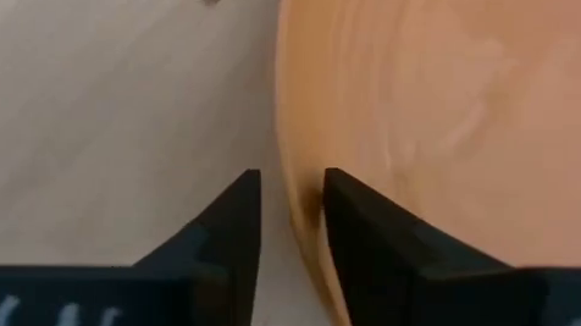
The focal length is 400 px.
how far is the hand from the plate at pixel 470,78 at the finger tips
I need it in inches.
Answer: 2.5 in
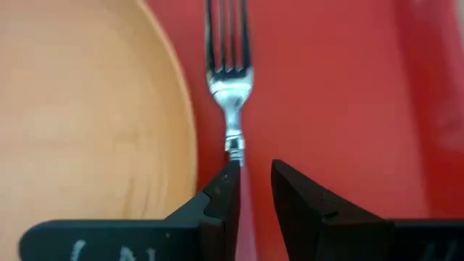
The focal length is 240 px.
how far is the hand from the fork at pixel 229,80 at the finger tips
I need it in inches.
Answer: 2.3 in
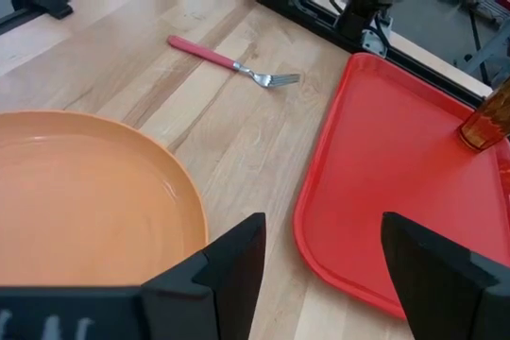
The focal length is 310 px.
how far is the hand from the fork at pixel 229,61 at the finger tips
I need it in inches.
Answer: 14.9 in
